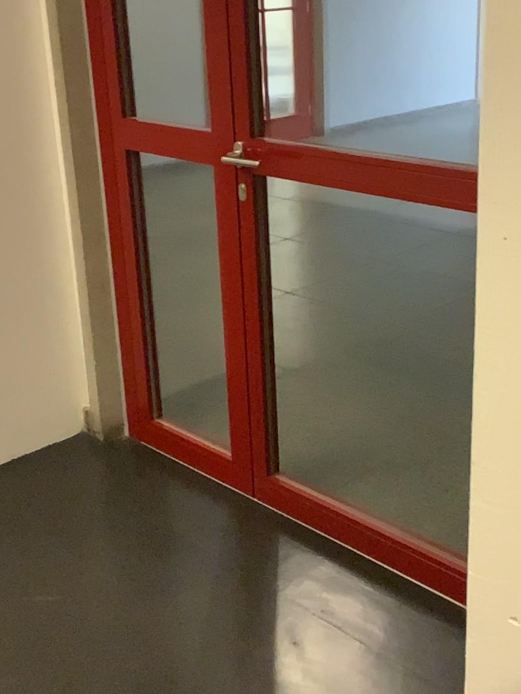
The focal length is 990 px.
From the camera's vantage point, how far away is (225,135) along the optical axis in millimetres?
2594

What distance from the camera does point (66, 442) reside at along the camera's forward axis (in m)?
3.40

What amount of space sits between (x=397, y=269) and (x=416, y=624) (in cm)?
274

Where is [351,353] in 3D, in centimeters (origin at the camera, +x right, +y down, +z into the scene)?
(37, 3, 400)

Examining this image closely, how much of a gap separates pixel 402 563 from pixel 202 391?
1380mm

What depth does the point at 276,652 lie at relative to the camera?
2.35 metres

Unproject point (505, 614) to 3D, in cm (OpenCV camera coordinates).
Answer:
(38, 41, 154)

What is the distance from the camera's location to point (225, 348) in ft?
9.25

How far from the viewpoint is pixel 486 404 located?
1.44 metres

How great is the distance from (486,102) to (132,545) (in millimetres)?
1845

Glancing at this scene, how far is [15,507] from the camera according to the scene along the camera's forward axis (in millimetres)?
3019

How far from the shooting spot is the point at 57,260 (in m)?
3.24

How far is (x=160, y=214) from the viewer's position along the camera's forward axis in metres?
3.55

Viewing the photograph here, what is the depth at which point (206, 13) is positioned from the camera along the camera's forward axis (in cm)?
257

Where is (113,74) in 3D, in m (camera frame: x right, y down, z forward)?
(-0.43, -0.80, 2.89)
